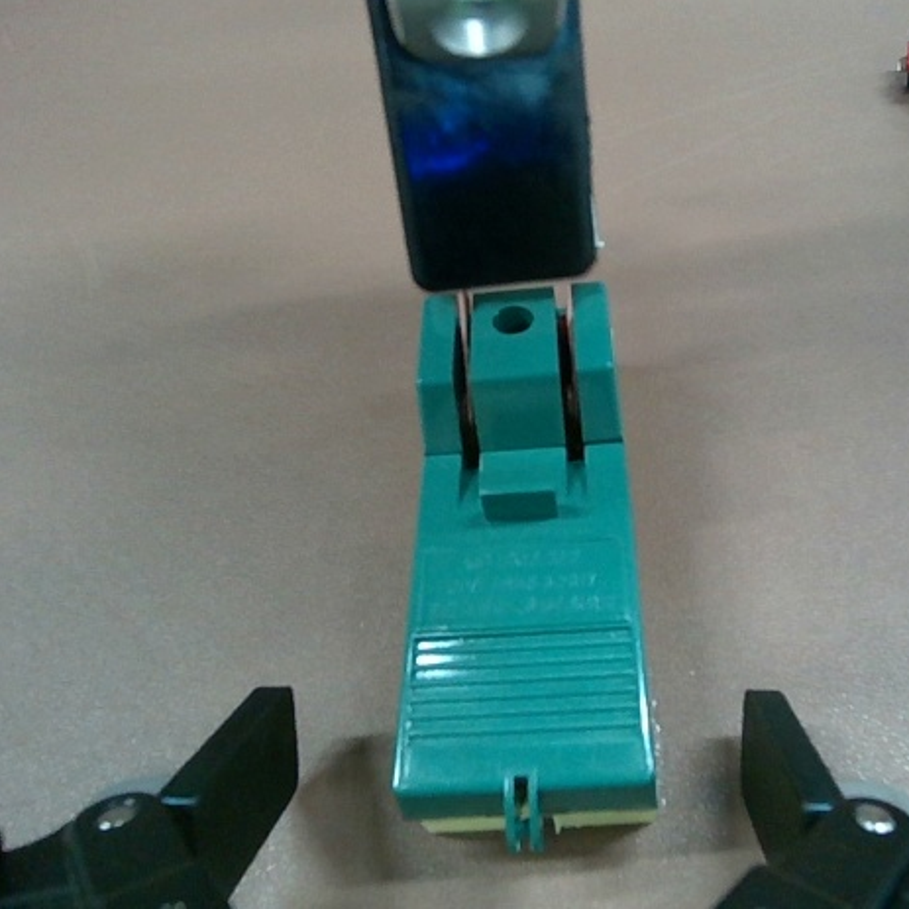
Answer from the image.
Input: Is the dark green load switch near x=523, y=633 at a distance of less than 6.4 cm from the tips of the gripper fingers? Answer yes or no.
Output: Yes
